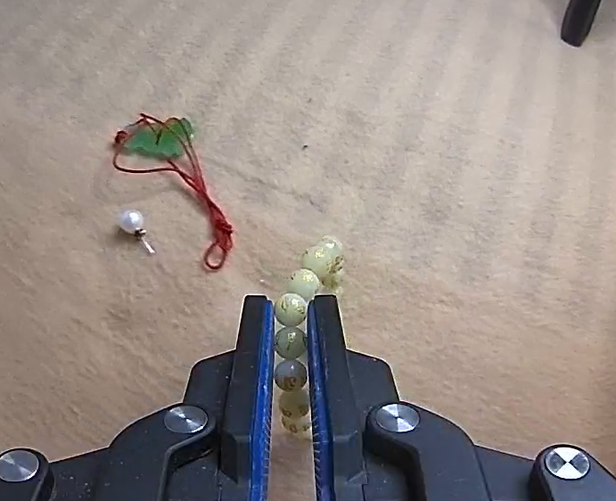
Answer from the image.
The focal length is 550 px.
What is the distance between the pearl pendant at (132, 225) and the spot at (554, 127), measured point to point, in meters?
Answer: 0.184 meters
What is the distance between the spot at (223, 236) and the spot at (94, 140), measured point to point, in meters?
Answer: 0.076 meters
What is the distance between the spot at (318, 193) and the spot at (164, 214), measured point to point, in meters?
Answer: 0.060 meters
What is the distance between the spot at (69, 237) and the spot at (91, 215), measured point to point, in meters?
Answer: 0.012 meters
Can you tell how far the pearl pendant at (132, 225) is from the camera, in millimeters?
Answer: 196 millimeters
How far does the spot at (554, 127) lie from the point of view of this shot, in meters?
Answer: 0.225 meters
